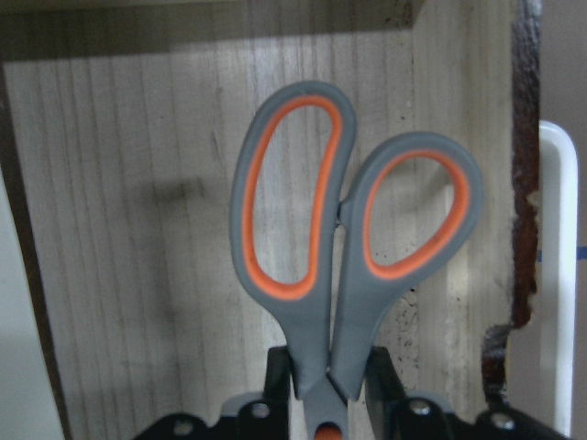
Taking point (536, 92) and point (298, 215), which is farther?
point (298, 215)

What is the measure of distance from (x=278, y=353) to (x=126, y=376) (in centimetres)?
10.5

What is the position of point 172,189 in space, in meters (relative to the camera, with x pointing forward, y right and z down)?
(0.201, -0.058, -0.015)

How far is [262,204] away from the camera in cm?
20.3

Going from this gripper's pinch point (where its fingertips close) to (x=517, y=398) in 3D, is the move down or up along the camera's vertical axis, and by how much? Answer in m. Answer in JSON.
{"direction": "down", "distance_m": 0.021}

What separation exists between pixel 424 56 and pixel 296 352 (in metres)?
0.131

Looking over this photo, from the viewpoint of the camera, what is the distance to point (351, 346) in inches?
5.42

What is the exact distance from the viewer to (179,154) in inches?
7.82

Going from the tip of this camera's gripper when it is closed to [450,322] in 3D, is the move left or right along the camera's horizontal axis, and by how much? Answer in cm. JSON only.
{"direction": "right", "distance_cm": 5.3}

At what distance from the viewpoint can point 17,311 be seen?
0.400ft

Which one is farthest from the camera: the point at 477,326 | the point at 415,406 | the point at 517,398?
the point at 517,398

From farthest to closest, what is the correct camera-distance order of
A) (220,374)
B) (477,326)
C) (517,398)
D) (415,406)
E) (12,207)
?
1. (220,374)
2. (517,398)
3. (477,326)
4. (12,207)
5. (415,406)

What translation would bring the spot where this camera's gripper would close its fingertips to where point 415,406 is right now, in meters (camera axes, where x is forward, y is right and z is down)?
(-0.048, 0.020, -0.008)

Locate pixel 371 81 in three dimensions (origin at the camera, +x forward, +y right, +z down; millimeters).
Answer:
(193, 35, -63)

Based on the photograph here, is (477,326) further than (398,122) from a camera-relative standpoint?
No

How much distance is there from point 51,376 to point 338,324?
0.088 meters

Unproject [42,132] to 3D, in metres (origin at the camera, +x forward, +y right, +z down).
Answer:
(0.196, -0.116, -0.040)

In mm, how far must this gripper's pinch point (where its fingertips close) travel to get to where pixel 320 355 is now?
26

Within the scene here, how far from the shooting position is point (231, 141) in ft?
0.649

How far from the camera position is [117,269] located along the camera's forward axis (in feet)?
0.677

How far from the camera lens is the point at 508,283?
140mm

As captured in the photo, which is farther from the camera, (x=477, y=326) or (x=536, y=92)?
(x=477, y=326)

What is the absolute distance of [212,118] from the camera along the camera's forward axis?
19.6 centimetres

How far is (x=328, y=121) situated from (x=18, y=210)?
128mm

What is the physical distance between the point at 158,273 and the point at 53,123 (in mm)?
84

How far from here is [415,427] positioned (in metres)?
0.104

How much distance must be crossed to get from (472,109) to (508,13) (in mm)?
34
